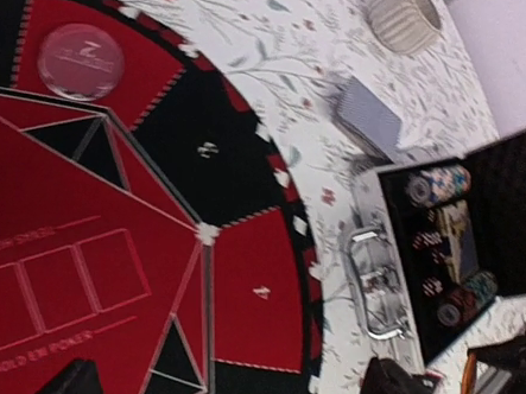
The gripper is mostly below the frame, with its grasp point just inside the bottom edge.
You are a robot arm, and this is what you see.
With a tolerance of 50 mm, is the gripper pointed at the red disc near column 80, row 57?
No

